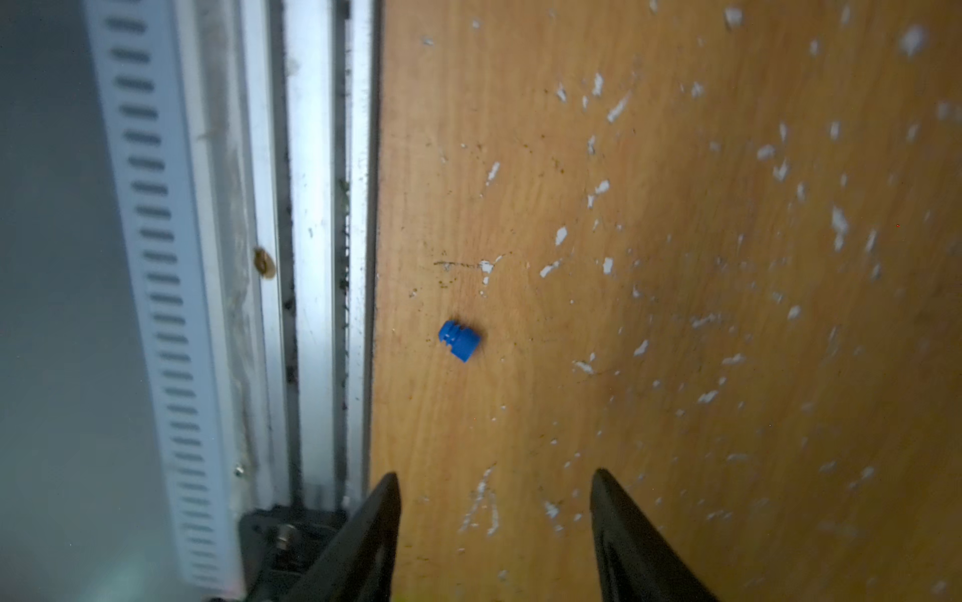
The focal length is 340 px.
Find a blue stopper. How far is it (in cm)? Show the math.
Location: (456, 335)
Endpoints: (441, 327), (474, 350)
Span in pixels = sqrt((474 - 441)^2 + (350 - 327)^2) = 40 px
Real span: about 2.2 cm
Distance = focal length * real span / span in pixels = 340 * 2.2 / 40 = 18.7 cm
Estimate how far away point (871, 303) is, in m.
0.18
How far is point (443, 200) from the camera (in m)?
0.17
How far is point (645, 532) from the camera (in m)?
0.07
